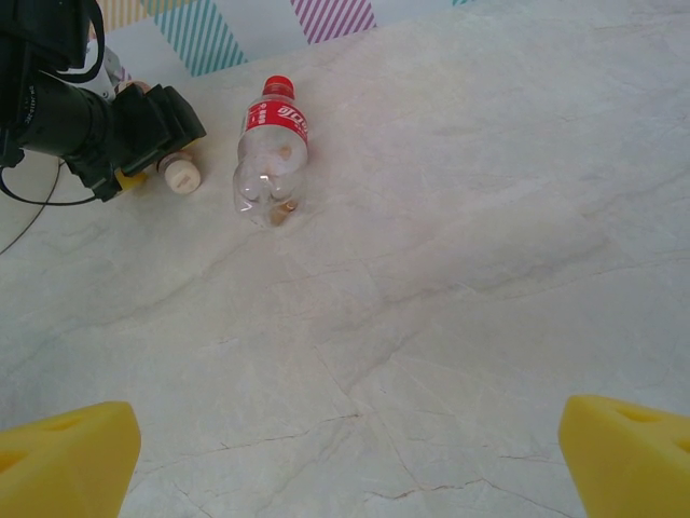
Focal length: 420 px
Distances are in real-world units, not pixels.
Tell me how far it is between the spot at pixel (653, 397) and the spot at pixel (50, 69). 17.4 inches.
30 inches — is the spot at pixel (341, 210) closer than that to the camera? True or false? True.
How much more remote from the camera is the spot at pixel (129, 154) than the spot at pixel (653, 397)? 6.4 inches.
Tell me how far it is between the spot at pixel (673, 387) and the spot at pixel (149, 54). 25.4 inches.
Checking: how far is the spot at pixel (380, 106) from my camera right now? 16.3 inches.
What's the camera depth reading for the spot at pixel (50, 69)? 11.9 inches.
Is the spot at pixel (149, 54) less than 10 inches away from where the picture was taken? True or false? False.
